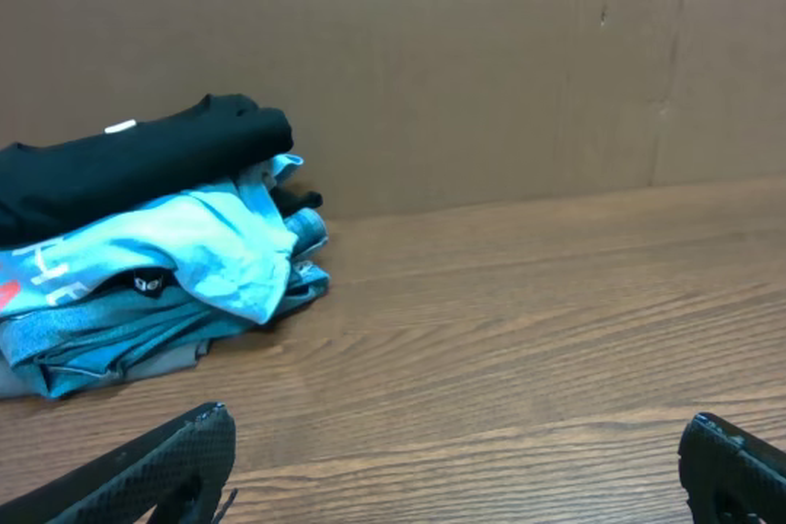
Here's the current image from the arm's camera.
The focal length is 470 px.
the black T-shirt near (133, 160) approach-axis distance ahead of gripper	11.0 inches
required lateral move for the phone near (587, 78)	Not found
